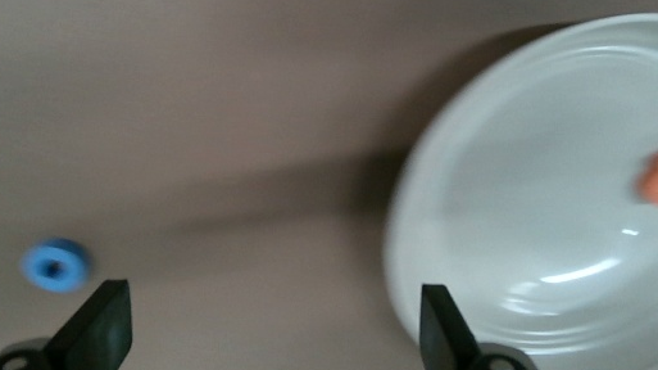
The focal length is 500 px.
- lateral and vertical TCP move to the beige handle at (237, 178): not in frame
- beige plate pixel: (476, 188)
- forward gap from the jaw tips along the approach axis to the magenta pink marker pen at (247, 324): can't see any magenta pink marker pen
